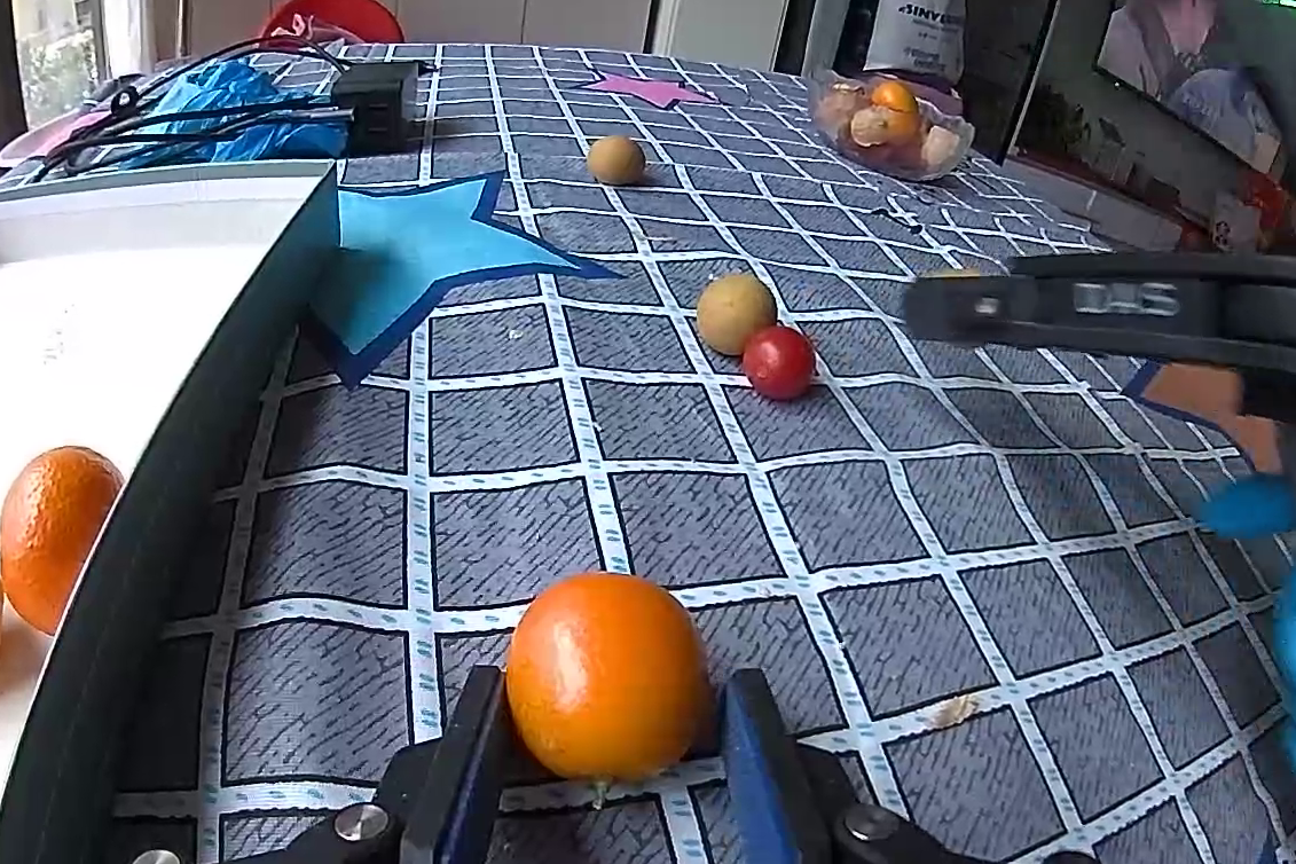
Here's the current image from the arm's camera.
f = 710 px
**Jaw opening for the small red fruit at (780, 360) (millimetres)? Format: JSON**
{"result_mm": 21}

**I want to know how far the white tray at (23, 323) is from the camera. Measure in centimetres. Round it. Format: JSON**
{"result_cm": 18}

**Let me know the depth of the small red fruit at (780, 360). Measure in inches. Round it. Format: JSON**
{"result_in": 8}

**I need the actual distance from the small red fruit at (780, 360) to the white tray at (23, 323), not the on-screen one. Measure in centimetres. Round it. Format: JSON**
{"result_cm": 26}

